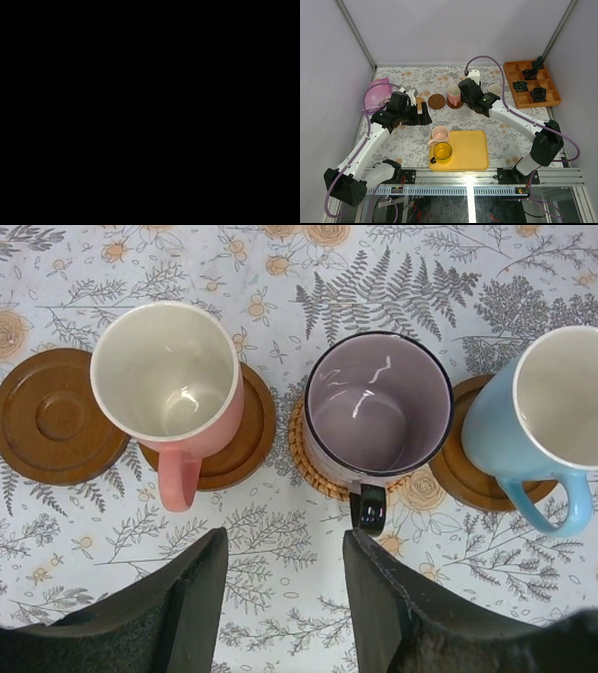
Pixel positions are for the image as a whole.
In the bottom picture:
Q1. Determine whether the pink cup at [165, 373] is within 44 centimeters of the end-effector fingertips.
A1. yep

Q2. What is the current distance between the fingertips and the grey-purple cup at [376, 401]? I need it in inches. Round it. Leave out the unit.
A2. 9

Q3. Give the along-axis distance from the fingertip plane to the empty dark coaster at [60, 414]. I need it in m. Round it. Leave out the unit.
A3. 0.18

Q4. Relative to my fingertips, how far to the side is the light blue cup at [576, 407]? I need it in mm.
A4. right by 191

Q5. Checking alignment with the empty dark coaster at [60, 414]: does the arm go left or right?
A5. left

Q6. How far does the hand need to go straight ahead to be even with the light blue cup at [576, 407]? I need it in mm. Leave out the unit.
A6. 143

